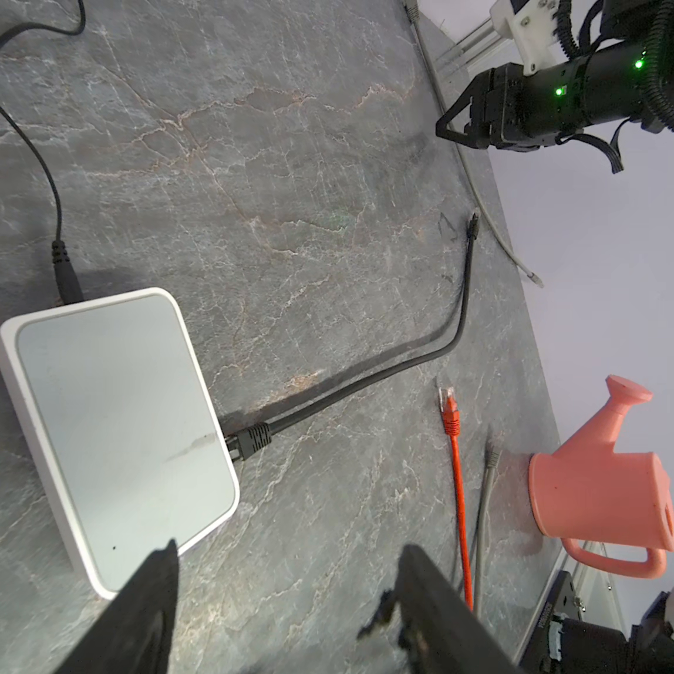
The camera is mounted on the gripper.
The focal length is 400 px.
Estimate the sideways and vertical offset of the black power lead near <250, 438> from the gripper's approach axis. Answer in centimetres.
left by 1.3 centimetres, down by 4.6 centimetres
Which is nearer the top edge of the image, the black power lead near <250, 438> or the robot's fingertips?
the black power lead near <250, 438>
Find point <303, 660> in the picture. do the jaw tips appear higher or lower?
higher
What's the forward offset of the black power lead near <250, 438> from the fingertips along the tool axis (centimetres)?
10.5 centimetres
